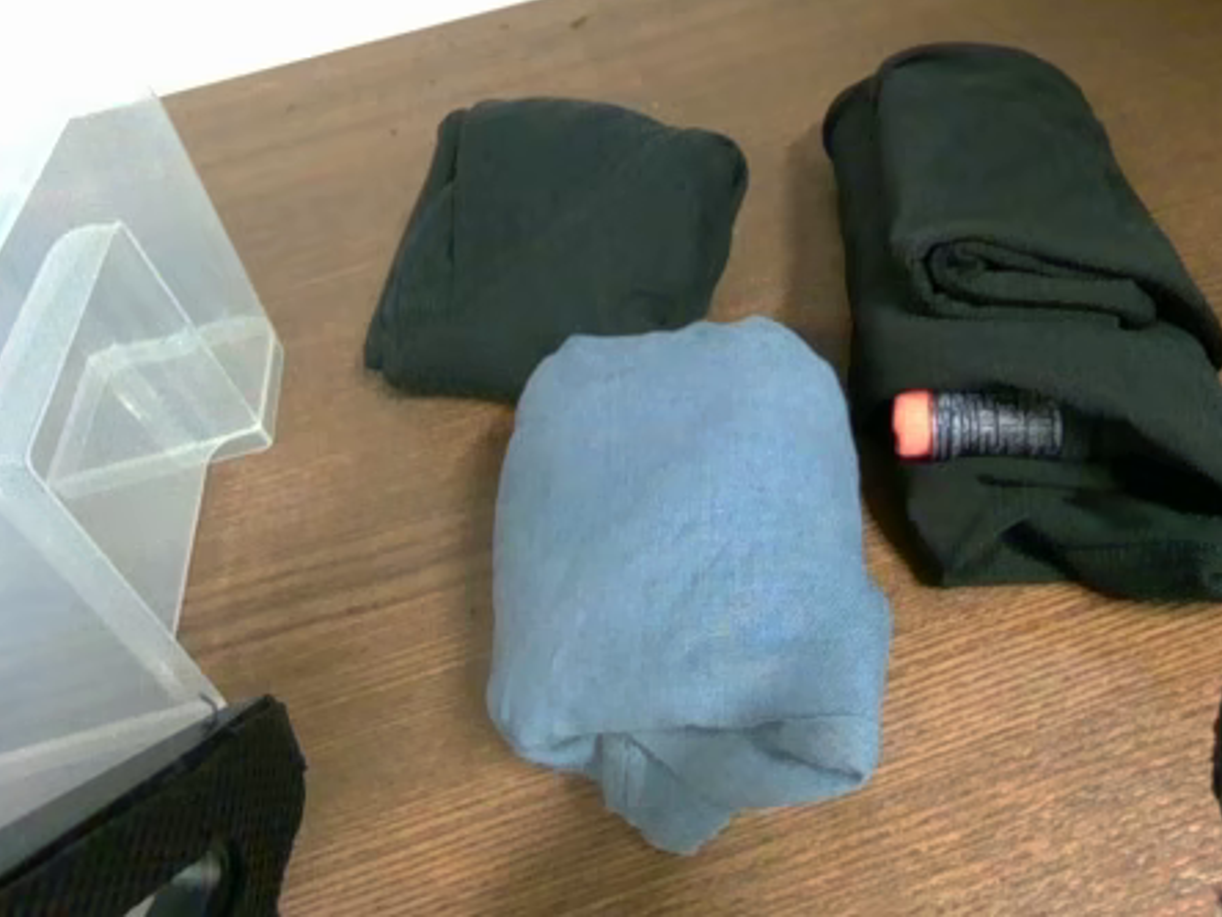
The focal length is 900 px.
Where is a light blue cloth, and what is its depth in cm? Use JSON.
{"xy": [689, 656], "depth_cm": 18.2}
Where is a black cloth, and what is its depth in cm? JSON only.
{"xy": [1019, 285], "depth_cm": 25.8}
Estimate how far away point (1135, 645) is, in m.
0.234
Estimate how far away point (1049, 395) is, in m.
0.235
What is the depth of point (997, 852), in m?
0.204
